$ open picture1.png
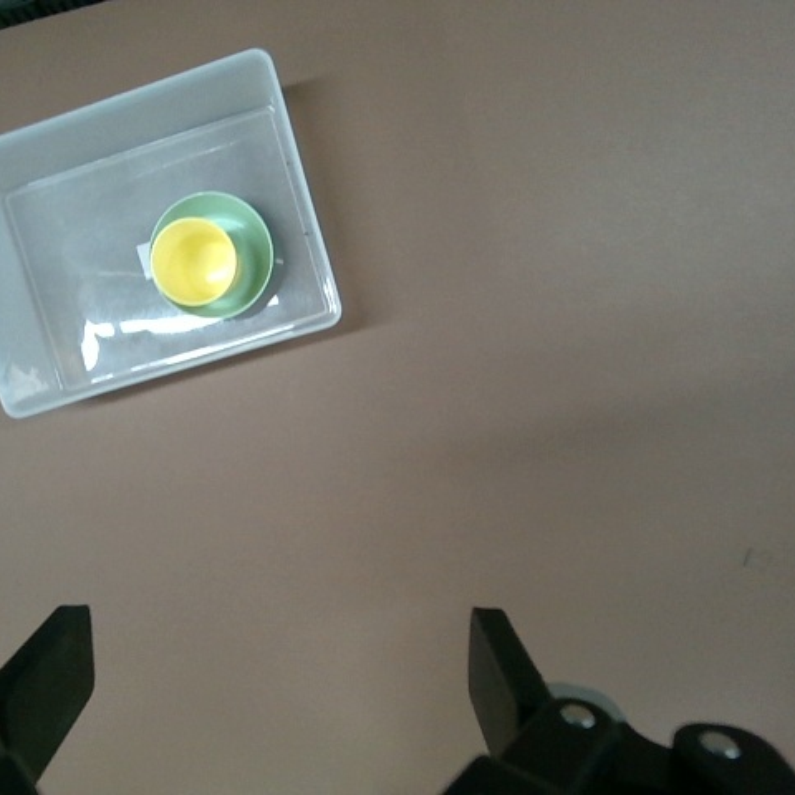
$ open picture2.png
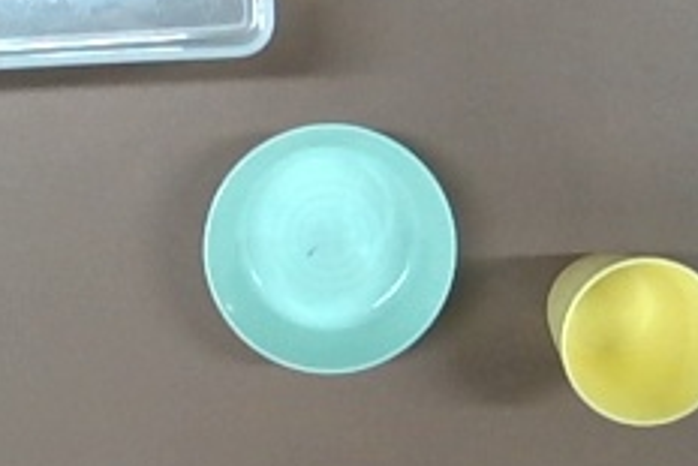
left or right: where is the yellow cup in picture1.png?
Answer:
Left
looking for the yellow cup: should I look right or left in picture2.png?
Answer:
Right
